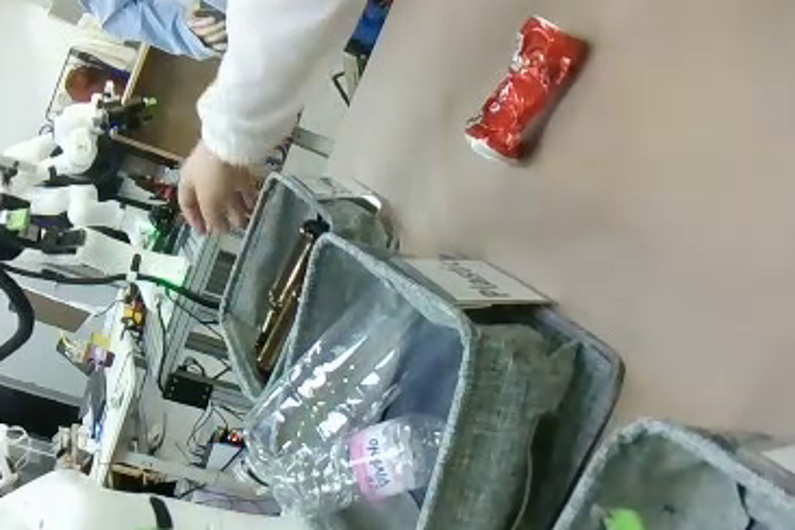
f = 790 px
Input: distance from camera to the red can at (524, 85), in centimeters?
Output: About 61.1 centimeters.
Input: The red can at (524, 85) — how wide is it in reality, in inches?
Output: About 2.0 inches.
